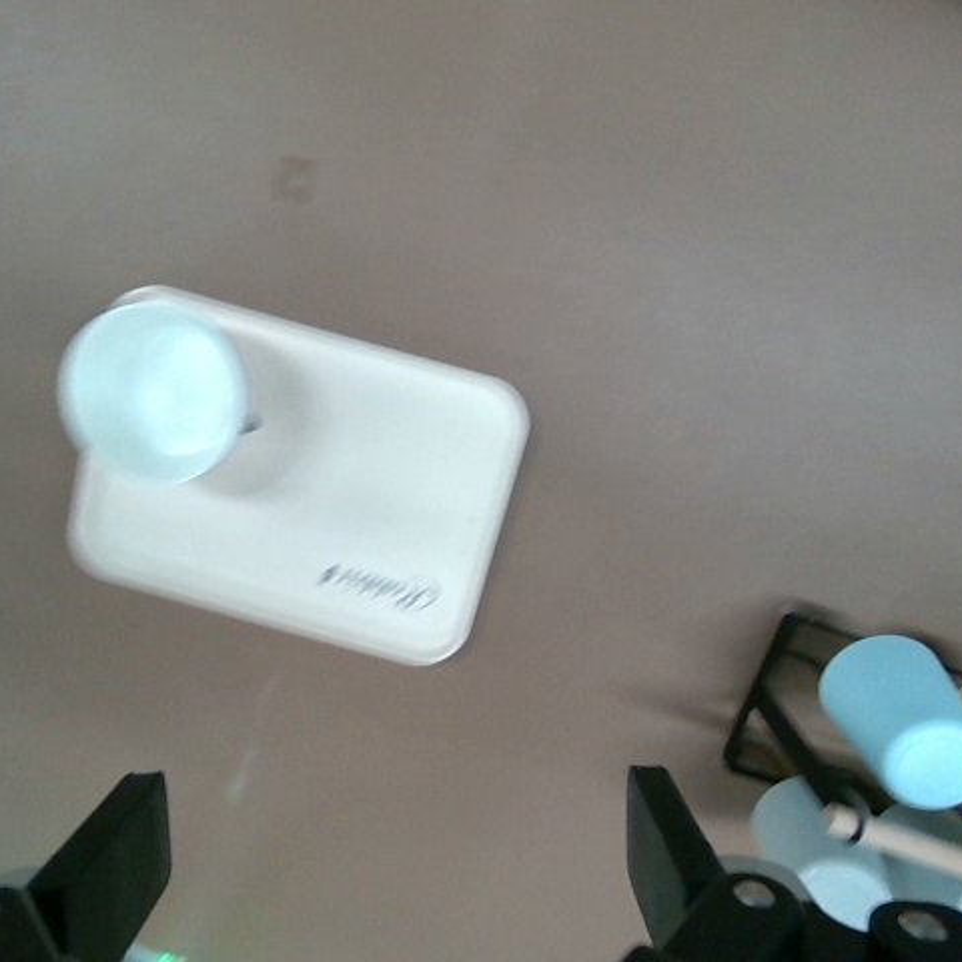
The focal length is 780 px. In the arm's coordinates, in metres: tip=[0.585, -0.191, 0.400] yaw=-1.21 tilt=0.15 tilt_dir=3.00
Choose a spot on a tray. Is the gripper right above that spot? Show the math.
Tray: pixel (385, 502)
Going straight down, the gripper lands at: (476, 453)
Error right in the image ≈ -0.068 m
Error up in the image ≈ -0.035 m
Image right, in the arm's axes = (cos(yaw), sin(yaw)) = (cos(-1.21), sin(-1.21)) = (0.353, -0.936)
Image up, in the arm's axes = (-sin(yaw), cos(yaw)) = (0.936, 0.353)
Move = error right × image right + error up × image up = -0.068 × (0.353, -0.936) + (-0.035) × (0.936, 0.353) = (-0.057, 0.051) m
Goal = tip + move = (0.585, -0.191) + (-0.057, 0.051) = (0.528, -0.140) m
Length of the move = √((-0.057)² + 0.051²) = 0.076 m
Lined up (within 0.02 m)? 0.076 ≥ 0.02, so no
